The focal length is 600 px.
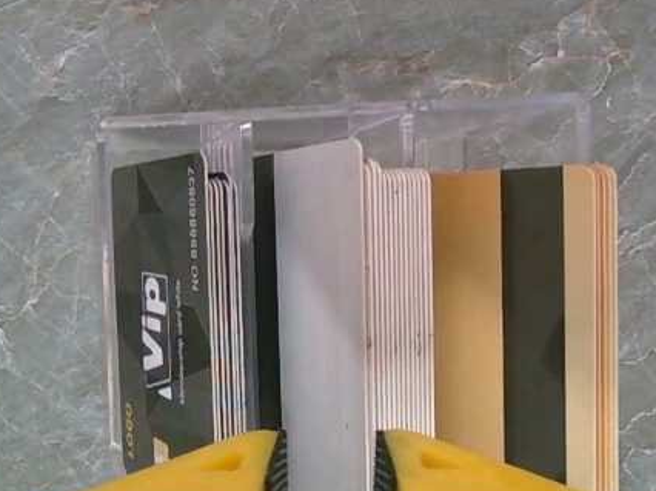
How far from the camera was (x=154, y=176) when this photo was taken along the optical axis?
143 mm

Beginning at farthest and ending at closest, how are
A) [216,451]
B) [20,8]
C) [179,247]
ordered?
[20,8] > [179,247] > [216,451]

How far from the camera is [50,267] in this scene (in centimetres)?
17.8

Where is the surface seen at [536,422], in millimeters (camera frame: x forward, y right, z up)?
(116, 40, -34)

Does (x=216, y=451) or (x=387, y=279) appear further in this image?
(x=387, y=279)

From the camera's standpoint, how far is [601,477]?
112 millimetres

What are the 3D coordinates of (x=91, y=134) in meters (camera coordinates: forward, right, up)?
(0.175, -0.069, 0.032)

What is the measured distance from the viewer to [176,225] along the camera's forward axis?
0.449 ft

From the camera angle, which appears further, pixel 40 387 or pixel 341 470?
pixel 40 387

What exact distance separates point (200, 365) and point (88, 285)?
0.064 metres

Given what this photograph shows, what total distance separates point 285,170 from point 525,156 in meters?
0.082

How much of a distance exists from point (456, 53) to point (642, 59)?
0.182 ft

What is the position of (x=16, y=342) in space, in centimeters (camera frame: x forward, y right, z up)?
(17.9, -9.3, -2.9)

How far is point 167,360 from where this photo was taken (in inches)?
5.71

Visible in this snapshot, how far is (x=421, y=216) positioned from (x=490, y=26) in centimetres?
9.1

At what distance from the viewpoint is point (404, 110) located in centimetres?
17.2

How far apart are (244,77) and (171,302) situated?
7.2 cm

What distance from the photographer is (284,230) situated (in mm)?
132

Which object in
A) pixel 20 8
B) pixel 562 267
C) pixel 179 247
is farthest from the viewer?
pixel 20 8

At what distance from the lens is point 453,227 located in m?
0.122

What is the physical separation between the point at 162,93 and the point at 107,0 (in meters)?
0.031

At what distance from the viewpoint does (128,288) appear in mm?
161

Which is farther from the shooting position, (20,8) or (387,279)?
(20,8)
